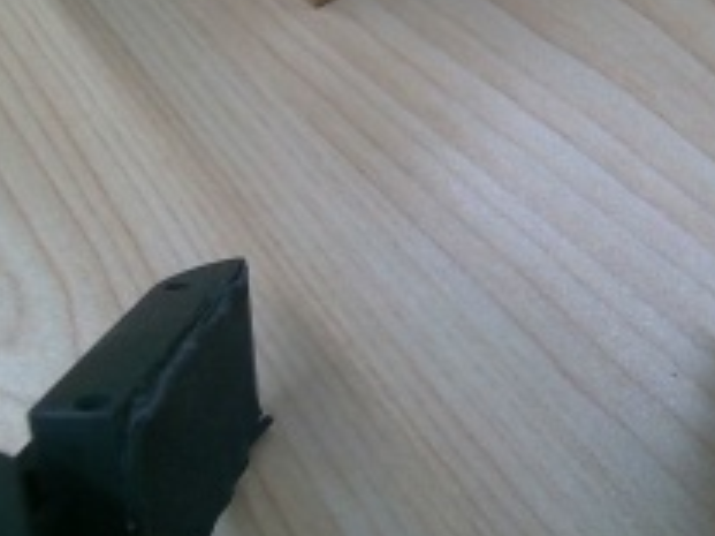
Query: Pixel (526,482) — depth?
[A] 6cm
[B] 10cm
[C] 4cm
Result: B
Query: What's the range from the camera to pixel (696,361)?
[A] 34cm
[B] 10cm
[C] 19cm
[D] 6cm
Result: B
Query: What is the depth value of pixel (91,312)?
[A] 22cm
[B] 74cm
[C] 12cm
[D] 40cm
Result: C
Query: What's the distance from my viewpoint to pixel (129,174)?
[A] 13cm
[B] 26cm
Result: A
Query: Depth reading at pixel (70,102)?
[A] 29cm
[B] 63cm
[C] 6cm
[D] 14cm
Result: D
Query: Now find how far pixel (129,174) is from pixel (233,198).
[A] 4cm
[B] 2cm
Result: B
Query: Calculate the distance from pixel (606,167) to pixel (70,102).
[A] 21cm
[B] 9cm
[C] 14cm
Result: B
